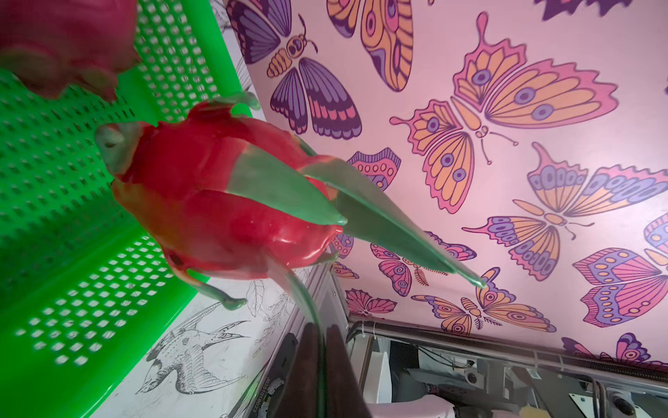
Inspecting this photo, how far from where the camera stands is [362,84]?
36.1 cm

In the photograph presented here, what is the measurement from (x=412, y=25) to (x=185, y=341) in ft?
1.49

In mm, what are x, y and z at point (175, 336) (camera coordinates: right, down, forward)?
(-161, 135, 256)

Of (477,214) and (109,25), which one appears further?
(477,214)

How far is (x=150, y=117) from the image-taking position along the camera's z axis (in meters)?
0.23

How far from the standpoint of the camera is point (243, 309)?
13.51 inches

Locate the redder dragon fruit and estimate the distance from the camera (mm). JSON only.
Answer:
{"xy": [223, 195], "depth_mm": 102}

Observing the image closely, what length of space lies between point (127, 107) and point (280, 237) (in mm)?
222

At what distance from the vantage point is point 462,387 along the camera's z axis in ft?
1.42

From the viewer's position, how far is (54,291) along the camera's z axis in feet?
0.54

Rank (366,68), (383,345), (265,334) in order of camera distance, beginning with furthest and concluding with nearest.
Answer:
1. (383,345)
2. (265,334)
3. (366,68)

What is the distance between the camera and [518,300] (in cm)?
47.2

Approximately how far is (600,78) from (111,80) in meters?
0.48

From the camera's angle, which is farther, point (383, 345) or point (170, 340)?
point (383, 345)

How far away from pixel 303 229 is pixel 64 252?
8.05 inches

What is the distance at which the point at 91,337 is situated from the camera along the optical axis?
14.3 centimetres

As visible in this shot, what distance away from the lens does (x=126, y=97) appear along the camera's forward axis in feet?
0.72

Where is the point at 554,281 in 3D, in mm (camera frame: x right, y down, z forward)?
(418, 131, 422)
